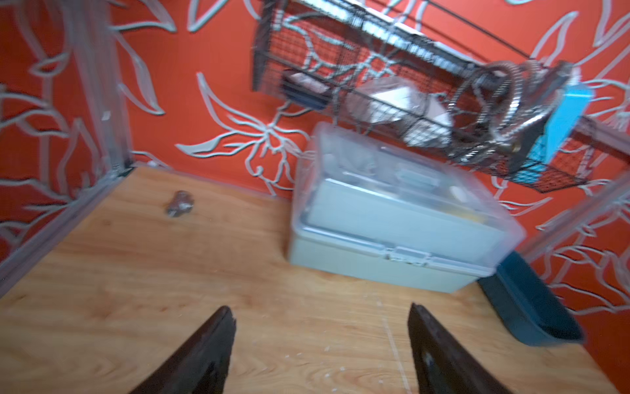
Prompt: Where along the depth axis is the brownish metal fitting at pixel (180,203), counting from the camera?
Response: ~16.8in.

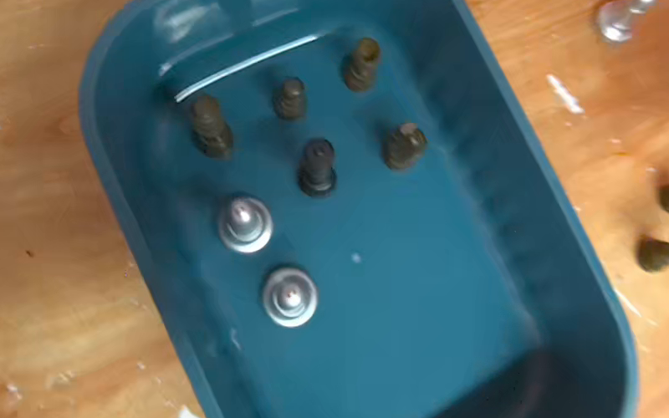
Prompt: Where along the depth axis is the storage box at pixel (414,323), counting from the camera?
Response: ~11.2in.

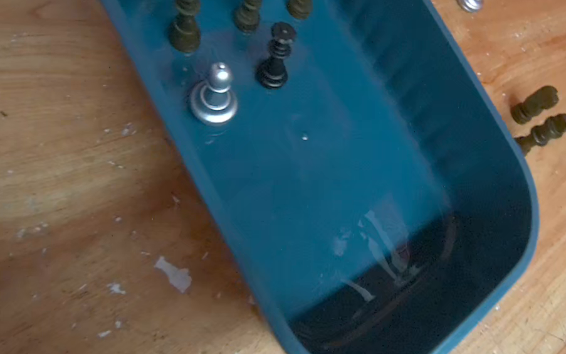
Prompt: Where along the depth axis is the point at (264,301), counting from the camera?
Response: ~6.3in.

